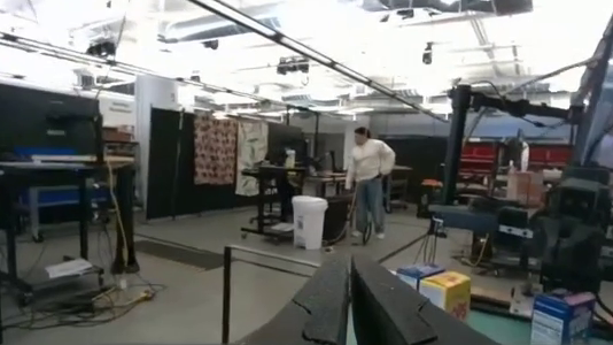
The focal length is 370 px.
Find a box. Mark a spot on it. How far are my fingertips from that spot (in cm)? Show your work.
Where the fingertips would meet: at (350, 269), depth ≈ 11.0 cm
Box: at (563, 309), depth ≈ 46.0 cm
Ahead = object depth − fingertip depth = 46.0 − 11.0 = 35.0 cm
Right of the fingertips ≈ 29.9 cm
Down from the fingertips ≈ 11.3 cm
Distance = √(ahead² + right² + down²) = √(35.0² + 29.9² + 11.3²) = 47.4 cm
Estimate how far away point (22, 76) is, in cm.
448.5
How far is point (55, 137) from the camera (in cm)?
289.3
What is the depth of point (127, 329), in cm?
248.7
